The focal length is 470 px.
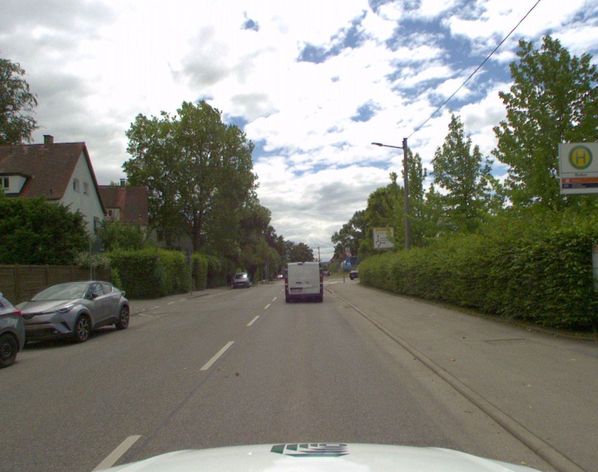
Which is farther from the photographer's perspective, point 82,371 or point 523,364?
point 82,371

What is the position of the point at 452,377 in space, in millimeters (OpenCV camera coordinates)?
(2036, 1851, 6046)

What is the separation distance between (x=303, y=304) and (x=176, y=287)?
1779cm

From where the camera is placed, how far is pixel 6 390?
643 centimetres

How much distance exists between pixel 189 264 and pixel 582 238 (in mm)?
32051

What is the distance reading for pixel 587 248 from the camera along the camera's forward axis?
8685 mm

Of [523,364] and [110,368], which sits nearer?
[523,364]

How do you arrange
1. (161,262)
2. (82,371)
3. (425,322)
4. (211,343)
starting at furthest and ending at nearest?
(161,262), (425,322), (211,343), (82,371)

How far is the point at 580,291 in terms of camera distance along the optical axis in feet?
28.1

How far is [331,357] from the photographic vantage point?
25.8 feet

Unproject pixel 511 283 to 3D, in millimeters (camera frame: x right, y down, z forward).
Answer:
(5006, 1127, 10872)

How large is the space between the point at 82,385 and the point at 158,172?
182 feet

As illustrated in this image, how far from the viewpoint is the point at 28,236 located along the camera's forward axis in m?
19.7

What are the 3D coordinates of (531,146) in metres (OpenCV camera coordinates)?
(6.48, -2.43, 13.10)

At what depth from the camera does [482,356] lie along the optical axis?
7.30 meters

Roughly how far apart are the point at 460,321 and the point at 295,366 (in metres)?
6.23

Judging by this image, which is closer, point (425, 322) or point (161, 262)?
point (425, 322)

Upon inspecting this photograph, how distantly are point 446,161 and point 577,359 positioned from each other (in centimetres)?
1579

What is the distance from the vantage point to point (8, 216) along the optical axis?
20067 millimetres

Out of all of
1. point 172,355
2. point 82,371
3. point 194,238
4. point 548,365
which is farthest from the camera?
point 194,238

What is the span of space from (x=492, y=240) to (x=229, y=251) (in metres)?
52.1

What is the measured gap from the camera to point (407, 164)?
1121 inches

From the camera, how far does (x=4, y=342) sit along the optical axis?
853 cm
